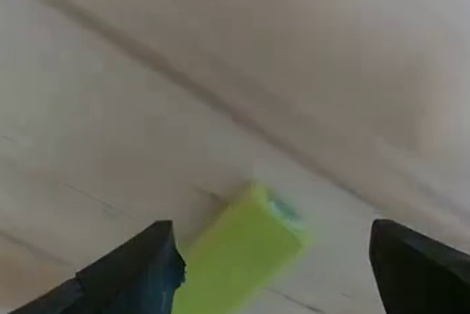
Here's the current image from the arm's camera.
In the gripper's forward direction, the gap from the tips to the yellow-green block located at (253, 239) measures two centimetres.
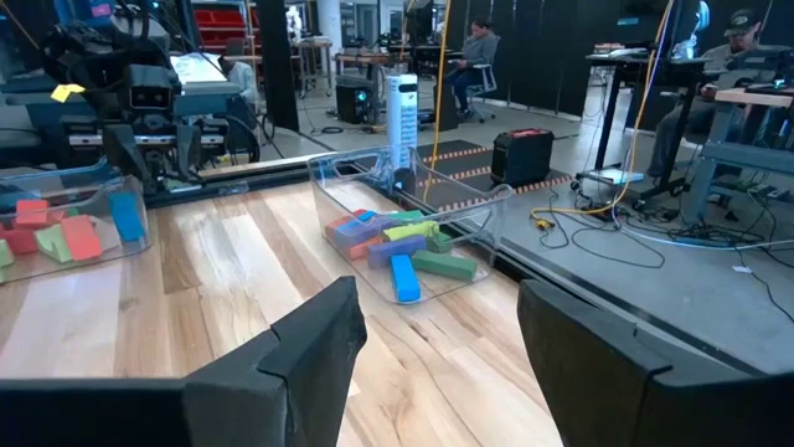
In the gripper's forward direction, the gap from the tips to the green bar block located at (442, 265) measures thirty-four centimetres.
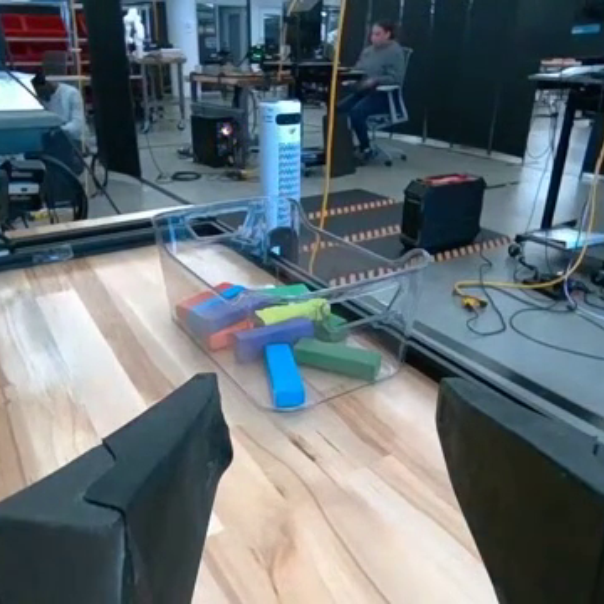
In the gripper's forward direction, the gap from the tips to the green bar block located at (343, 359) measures thirty-four centimetres.
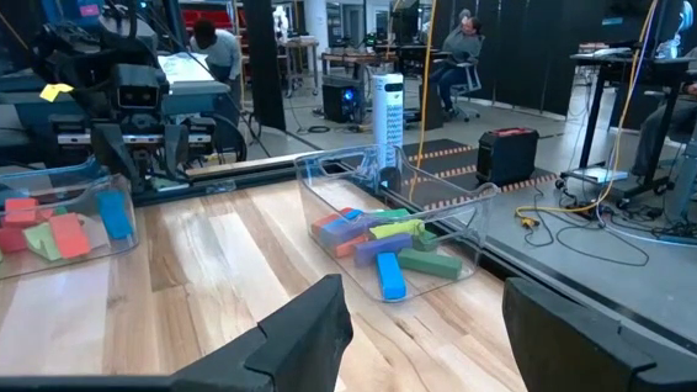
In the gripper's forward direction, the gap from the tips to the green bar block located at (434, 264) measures thirty-four centimetres.
